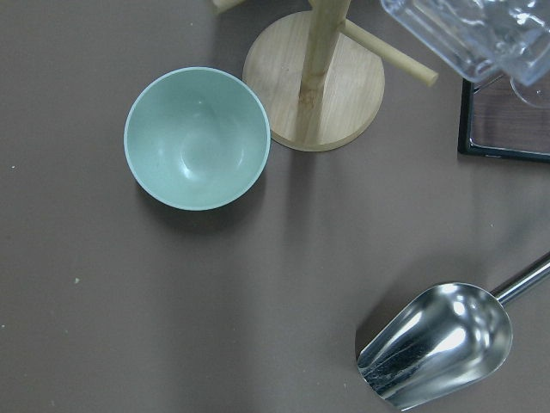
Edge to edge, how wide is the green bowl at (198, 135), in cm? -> I'd say 13.3 cm.
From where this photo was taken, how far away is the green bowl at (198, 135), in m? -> It's 0.411 m away.
